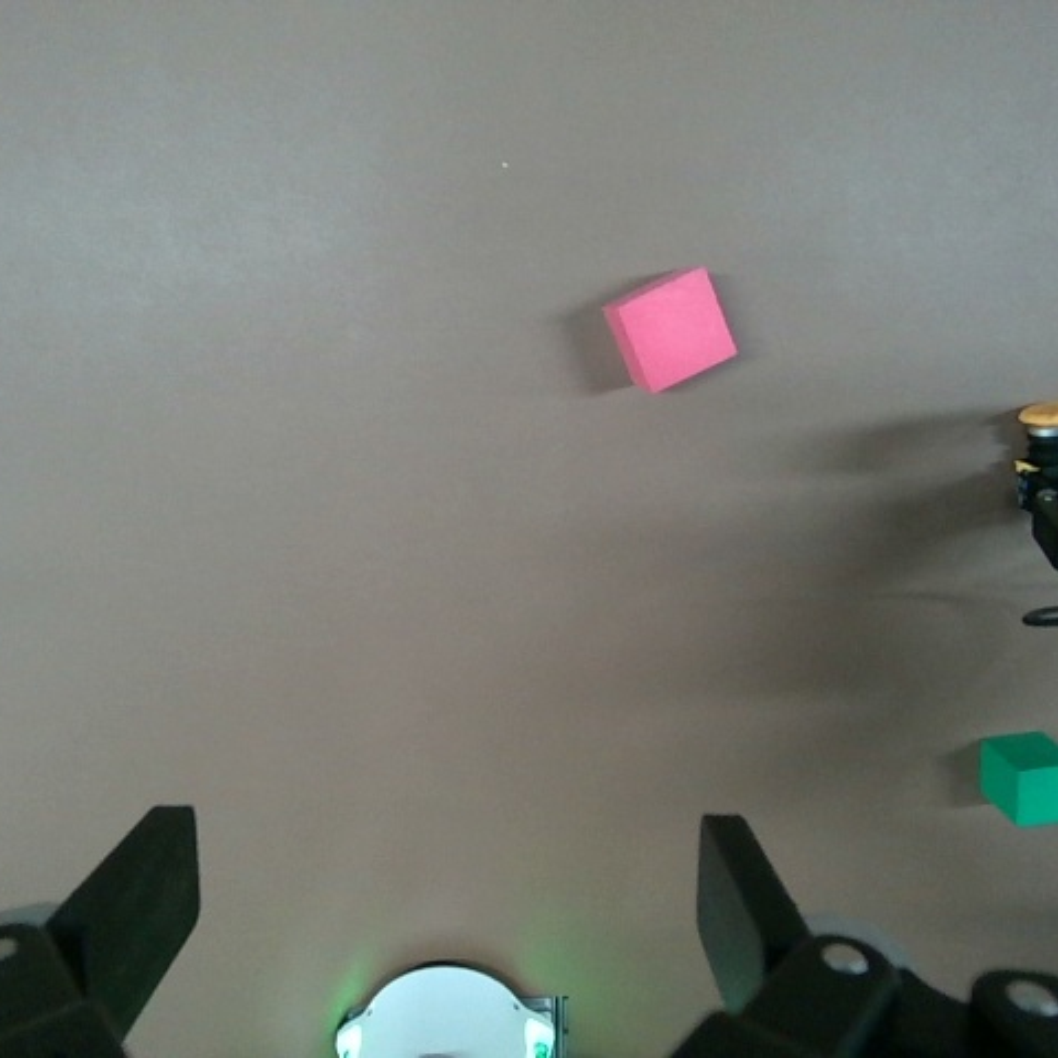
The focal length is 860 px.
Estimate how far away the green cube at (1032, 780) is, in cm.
66.6
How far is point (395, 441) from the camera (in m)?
0.608
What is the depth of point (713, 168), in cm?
56.4
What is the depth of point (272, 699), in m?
0.660
